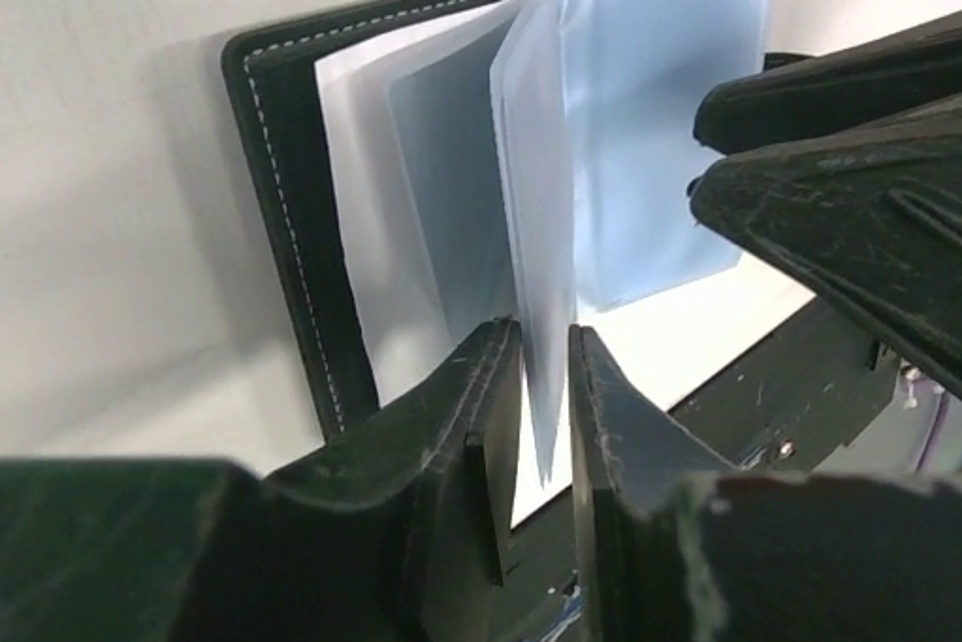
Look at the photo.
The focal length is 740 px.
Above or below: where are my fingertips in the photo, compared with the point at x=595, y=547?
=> above
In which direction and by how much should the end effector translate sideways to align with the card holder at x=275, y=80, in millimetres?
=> 48 millimetres left
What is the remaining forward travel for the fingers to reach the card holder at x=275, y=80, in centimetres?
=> 3.0 centimetres
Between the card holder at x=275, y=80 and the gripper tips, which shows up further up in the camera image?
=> the card holder at x=275, y=80
